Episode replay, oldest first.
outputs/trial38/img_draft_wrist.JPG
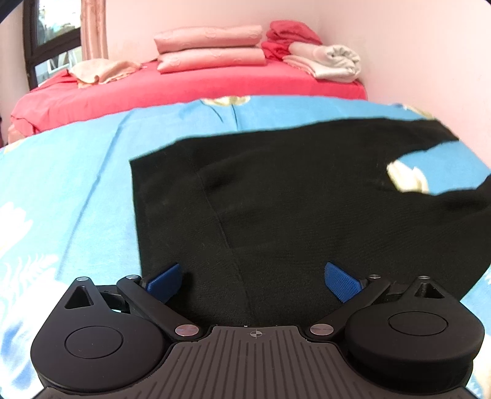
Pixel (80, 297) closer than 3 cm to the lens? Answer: no
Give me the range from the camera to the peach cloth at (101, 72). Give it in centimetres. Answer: 83.0 cm
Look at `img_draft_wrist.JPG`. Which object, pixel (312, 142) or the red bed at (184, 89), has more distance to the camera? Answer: the red bed at (184, 89)
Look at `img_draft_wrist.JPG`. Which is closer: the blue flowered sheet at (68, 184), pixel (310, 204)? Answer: pixel (310, 204)
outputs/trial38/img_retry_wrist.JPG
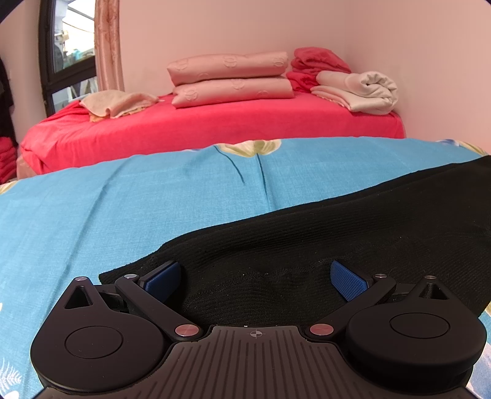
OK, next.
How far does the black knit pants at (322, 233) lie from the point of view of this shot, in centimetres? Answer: 17.9 cm
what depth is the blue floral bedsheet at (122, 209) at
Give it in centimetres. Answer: 25.4 cm
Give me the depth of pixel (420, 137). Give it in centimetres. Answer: 77.5 cm
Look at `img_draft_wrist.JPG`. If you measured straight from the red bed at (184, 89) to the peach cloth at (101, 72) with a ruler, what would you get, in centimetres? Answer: 55.3 cm
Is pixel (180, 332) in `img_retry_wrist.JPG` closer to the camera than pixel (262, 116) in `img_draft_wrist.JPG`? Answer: yes
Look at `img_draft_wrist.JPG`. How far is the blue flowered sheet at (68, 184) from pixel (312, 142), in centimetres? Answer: 37.8 cm
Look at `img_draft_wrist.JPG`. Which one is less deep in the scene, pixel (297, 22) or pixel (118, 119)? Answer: pixel (118, 119)
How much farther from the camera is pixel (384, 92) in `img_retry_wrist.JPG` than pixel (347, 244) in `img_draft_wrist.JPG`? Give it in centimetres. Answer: 55.9 cm
